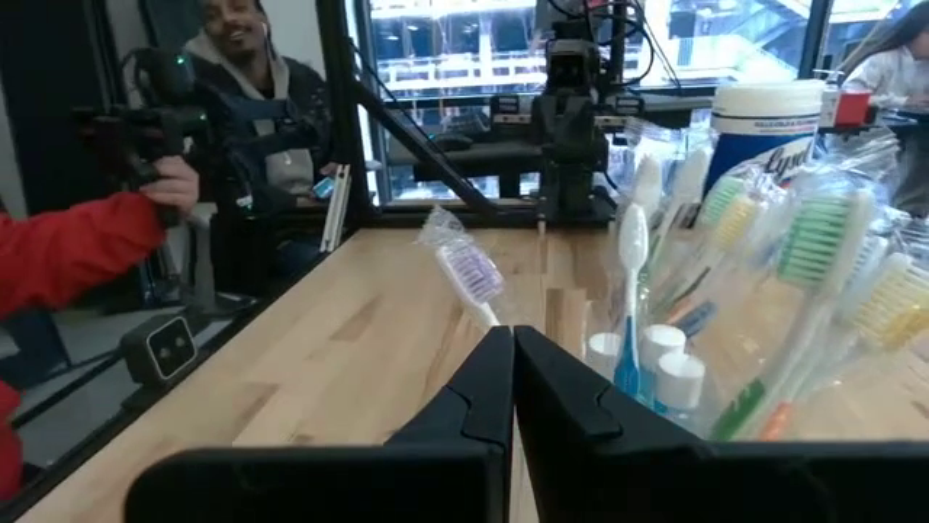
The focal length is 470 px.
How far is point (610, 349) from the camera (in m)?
0.26
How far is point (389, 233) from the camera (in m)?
0.70
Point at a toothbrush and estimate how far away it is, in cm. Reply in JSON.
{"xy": [831, 224], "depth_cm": 15.6}
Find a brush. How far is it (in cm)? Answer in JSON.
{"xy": [466, 263], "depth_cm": 21.0}
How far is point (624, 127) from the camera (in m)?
0.56
